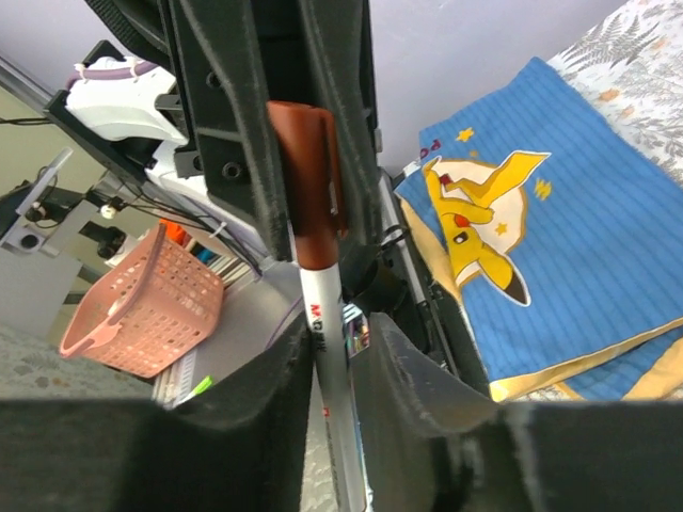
Operator: Need to know the nearer one: the spot at [672, 374] or the spot at [148, 275].
Robot: spot at [672, 374]
Operator: Need depth of the spot at [207, 348] from the camera. Give it in cm. Just the number.
Robot: 85.0
Operator: The spot at [84, 65] closer than 61cm to the lens? Reply YES or NO.
Robot: YES
Operator: the depth at the spot at [200, 298], in cm? Just the number.
Robot: 85.9
Operator: which one closer to camera, the spot at [273, 239] or the spot at [556, 474]?
Robot: spot at [556, 474]
Operator: What is the distance between the spot at [148, 275] and the spot at [84, 65], measured point to point, in cm? Just the number.
Robot: 40.8
